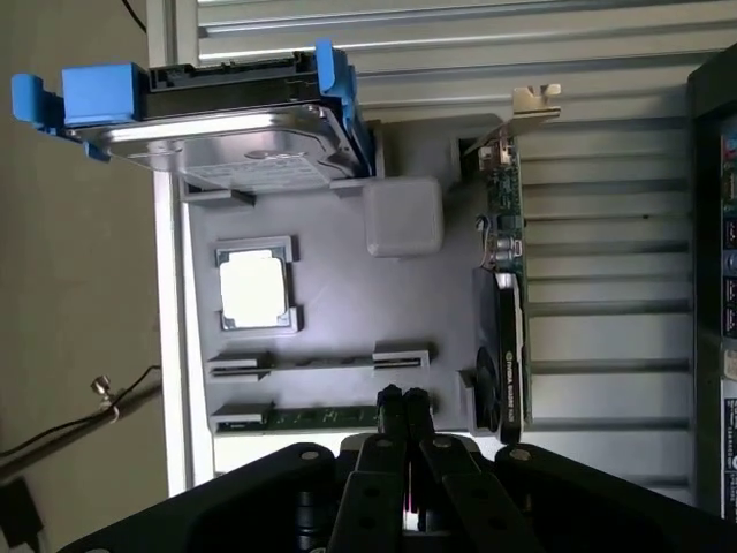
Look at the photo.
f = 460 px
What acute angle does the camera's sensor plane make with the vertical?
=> ~84°.
